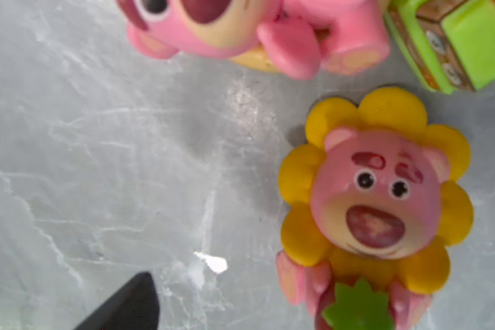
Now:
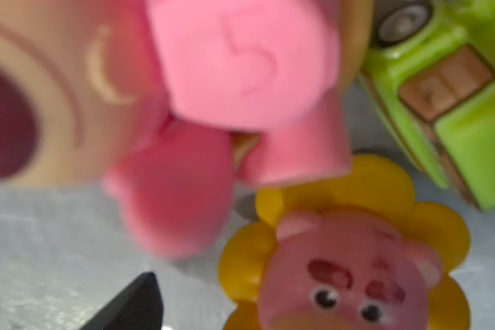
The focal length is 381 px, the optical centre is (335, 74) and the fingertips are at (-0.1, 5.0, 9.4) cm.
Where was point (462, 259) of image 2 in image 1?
[464, 169]
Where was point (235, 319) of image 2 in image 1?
[291, 216]
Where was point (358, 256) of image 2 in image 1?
[388, 149]
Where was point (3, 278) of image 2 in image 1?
[100, 203]
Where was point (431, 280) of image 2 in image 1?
[442, 177]
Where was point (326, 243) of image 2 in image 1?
[364, 144]
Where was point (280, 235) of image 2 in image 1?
[327, 145]
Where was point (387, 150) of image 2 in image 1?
[405, 84]
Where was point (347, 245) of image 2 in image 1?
[379, 144]
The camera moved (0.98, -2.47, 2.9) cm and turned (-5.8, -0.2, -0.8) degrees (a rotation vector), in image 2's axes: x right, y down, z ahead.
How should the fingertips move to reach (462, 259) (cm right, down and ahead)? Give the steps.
In image 1: (464, 169)
Lens distortion: small
With the camera's turn undone = (464, 169) rotated by (5.8, 0.2, 0.8) degrees = (462, 131)
Disparity in y = 131 - 259 = -128 px
Pixels from centre = 131 - 74 = 57 px
Depth = (focal length * move down - pixels from centre * move ahead) / disparity = (381 * (-2.47) - 57 * 2.9) / (-128) = (-941.07 - 165.3) / (-128) = -1106.37 / (-128) = 8.6 cm
Right of the camera: about 2.9 cm
Down from the camera: about 4.0 cm
From the fingertips = (right, down, depth) - fingertips = (2.9, 4.0, 8.6) - (-0.1, 5.0, 9.4) = (3.0, -1.0, -0.8) cm
Would closing now pinch that exact spot? maybe
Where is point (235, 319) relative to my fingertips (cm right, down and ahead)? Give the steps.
In image 1: (291, 216)
Lens distortion: small
With the camera's turn undone = (291, 216) rotated by (5.8, 0.2, 0.8) degrees = (292, 173)
Disparity in y = 173 - 319 = -146 px
Pixels from centre = 173 - 74 = 99 px
Depth = (focal length * move down - pixels from centre * move ahead) / disparity = (381 * (-2.47) - 99 * 2.9) / (-146) = (-941.07 - 287.1) / (-146) = -1228.17 / (-146) = 8.4 cm
Right of the camera: about -2.2 cm
Down from the camera: about 5.1 cm
From the fingertips = (right, down, depth) - fingertips = (-2.2, 5.1, 8.4) - (-0.1, 5.0, 9.4) = (-2.1, 0.1, -1.0) cm
Would closing now pinch that exact spot? maybe
